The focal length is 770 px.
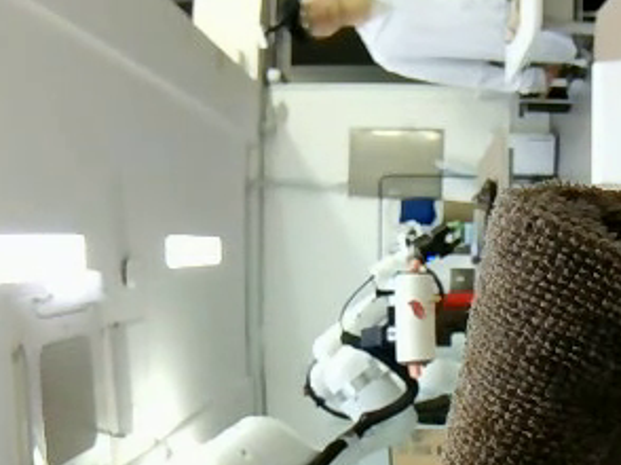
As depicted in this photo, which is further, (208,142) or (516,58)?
(208,142)

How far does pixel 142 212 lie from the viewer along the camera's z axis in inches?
153.20

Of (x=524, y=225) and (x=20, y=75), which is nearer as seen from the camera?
(x=524, y=225)

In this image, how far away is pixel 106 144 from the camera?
137.48 inches

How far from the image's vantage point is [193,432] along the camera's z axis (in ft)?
14.648

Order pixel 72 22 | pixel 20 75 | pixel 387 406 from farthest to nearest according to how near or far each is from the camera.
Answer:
1. pixel 72 22
2. pixel 20 75
3. pixel 387 406

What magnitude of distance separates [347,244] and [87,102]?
120.87 inches

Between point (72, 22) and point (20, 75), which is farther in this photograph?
point (72, 22)

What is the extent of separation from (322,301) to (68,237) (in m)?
3.101

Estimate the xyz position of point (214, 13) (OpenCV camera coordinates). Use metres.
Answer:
(-0.744, -1.624, 5.595)

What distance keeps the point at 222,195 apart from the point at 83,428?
240.1 centimetres

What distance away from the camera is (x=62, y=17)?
3.035m

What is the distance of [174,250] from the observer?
14.193 feet

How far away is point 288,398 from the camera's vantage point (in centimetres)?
593.0

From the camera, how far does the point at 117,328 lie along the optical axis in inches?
138.40

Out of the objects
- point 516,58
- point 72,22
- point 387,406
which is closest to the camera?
point 387,406

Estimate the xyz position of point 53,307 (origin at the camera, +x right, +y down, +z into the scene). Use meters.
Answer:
(-1.030, 0.269, 2.973)

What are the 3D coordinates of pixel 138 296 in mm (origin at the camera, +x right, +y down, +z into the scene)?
(-867, 302, 3814)

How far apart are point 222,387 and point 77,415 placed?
205.3 centimetres

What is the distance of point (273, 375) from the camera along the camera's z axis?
19.539 feet

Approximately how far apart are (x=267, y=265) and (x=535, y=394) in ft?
19.476

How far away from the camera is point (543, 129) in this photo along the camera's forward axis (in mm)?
5622

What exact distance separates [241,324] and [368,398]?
4.441 m
